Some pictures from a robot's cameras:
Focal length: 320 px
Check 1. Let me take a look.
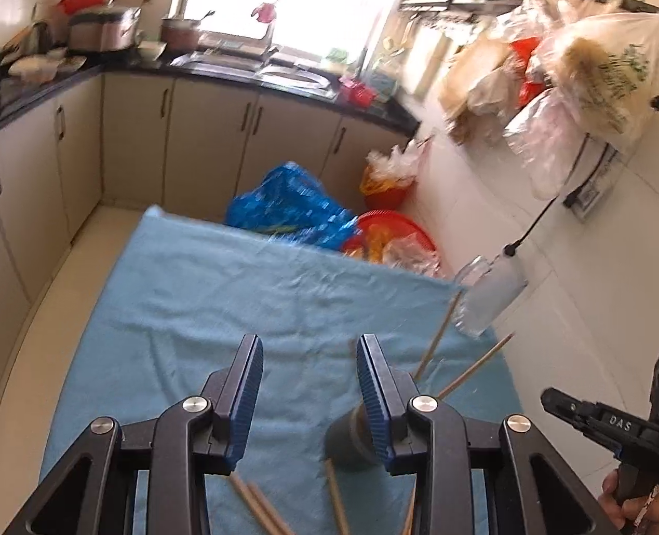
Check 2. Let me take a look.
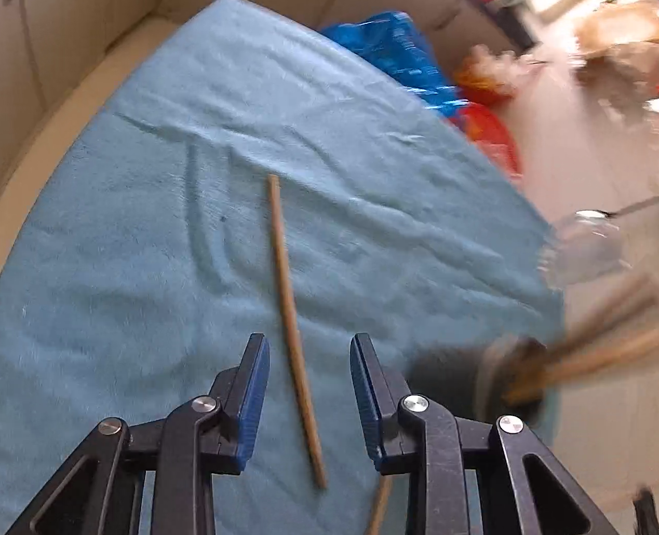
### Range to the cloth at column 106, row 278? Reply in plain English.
I'd estimate 16.1 centimeters.

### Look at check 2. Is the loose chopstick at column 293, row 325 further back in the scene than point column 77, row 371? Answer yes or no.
Yes.

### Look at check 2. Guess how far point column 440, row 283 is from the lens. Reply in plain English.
Looks like 30.4 centimeters.

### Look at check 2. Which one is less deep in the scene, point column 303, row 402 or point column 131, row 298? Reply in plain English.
Point column 131, row 298 is the nearer one.

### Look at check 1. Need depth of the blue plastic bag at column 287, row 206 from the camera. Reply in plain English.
Looks like 88.8 centimeters.

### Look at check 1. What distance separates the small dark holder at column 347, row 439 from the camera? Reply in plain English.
I'd say 28.9 centimeters.

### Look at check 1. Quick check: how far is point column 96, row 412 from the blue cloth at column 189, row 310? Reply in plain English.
Roughly 19.0 centimeters.

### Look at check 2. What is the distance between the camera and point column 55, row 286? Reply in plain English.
That's 14.1 centimeters.

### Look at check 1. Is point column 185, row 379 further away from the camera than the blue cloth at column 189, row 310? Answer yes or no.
No.

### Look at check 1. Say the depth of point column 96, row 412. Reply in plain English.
25.2 centimeters.

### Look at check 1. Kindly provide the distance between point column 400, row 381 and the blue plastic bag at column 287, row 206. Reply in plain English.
Estimated: 83.8 centimeters.

